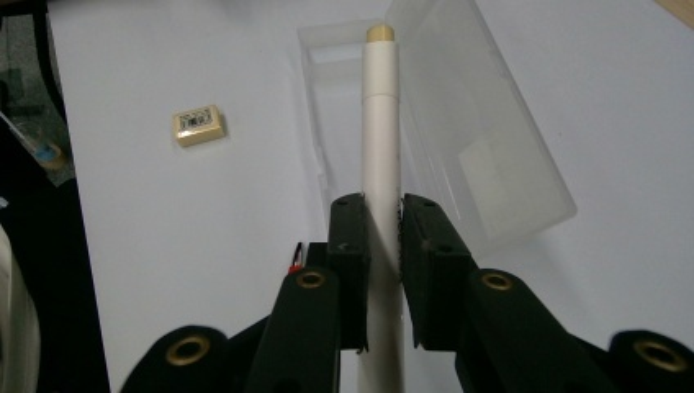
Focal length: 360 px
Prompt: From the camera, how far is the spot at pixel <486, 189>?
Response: 19.1 centimeters

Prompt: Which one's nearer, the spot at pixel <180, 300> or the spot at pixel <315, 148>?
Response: the spot at pixel <180, 300>

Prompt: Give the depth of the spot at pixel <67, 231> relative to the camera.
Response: 33.9 centimeters

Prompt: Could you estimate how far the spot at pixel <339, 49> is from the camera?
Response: 30.3 centimeters

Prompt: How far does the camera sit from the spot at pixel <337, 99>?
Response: 27.9 centimeters

